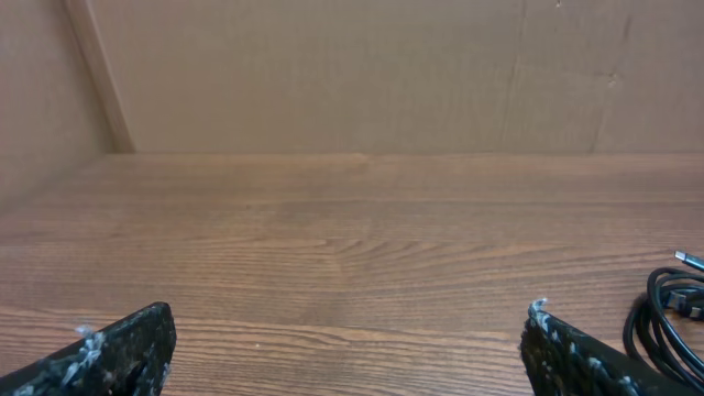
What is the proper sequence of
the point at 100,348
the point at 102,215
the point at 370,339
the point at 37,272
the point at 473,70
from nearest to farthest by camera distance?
the point at 100,348 → the point at 370,339 → the point at 37,272 → the point at 102,215 → the point at 473,70

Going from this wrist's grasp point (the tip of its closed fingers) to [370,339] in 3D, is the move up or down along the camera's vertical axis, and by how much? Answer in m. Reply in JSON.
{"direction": "down", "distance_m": 0.082}

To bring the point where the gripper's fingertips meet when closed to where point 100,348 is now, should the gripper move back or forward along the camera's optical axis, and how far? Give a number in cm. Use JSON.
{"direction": "back", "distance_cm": 2.7}

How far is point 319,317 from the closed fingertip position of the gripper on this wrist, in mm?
233

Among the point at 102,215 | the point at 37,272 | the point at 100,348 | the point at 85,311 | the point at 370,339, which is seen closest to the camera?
the point at 100,348

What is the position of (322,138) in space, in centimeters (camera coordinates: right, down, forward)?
(-5.3, -10.6, 62.8)

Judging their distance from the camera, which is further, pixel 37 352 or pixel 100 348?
pixel 37 352

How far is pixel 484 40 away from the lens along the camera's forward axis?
1.722 ft

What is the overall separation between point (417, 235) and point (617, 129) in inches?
16.15

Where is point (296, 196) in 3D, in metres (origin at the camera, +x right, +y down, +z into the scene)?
(-0.080, -0.003, 0.506)

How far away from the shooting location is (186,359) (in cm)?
28.6

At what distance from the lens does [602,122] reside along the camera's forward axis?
0.561 meters

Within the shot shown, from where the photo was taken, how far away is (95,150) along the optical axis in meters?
0.671

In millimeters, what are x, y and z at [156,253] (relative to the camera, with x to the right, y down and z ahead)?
(-226, 63, 408)

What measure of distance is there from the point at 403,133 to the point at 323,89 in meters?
0.151

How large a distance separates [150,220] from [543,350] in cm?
49.8

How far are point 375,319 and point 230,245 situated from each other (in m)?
0.198

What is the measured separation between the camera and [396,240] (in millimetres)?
406

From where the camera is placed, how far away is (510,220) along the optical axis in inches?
16.80

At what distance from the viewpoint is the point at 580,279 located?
1.104ft

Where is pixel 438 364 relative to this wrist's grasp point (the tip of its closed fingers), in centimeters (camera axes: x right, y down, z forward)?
(6.5, 9.2, 17.5)

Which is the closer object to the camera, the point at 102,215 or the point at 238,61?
the point at 102,215

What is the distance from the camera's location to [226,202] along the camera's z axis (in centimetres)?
50.1

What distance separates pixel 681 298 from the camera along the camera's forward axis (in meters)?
0.291

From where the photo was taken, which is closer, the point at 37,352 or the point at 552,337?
the point at 552,337

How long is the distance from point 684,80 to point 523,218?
0.356 metres

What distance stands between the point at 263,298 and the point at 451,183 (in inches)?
12.28
